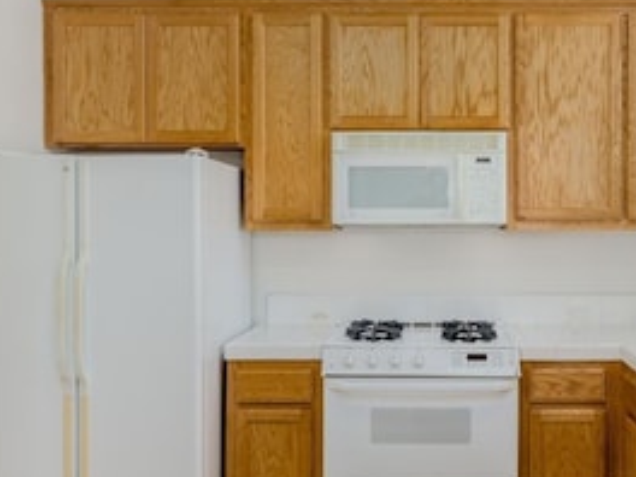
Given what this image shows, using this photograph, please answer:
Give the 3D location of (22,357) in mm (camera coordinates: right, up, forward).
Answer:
(-1028, -429, 2995)

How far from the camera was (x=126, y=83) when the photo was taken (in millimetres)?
3467

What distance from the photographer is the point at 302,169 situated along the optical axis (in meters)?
3.35

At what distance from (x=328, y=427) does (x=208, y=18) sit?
5.82 ft

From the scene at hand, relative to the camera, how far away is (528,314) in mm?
3487

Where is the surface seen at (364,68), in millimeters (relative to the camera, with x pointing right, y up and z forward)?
(213, 714, 3305)

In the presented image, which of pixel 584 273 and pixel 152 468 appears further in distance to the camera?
pixel 584 273

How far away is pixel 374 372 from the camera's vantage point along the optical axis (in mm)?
3011

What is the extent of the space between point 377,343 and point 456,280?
0.68 meters

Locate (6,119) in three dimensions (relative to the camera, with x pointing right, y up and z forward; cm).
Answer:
(-118, 46, 327)

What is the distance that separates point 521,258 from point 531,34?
1.01m

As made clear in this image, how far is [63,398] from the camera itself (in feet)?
9.74

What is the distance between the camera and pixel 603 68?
3160 mm

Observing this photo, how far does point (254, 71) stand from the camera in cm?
338

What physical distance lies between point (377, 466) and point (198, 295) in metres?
0.94

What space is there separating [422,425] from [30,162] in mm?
1715

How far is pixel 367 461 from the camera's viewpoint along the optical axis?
3.00 metres

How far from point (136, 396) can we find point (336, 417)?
0.73 meters

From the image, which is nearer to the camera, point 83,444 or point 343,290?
point 83,444

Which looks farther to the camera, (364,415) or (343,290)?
(343,290)

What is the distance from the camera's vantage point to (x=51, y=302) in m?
2.97
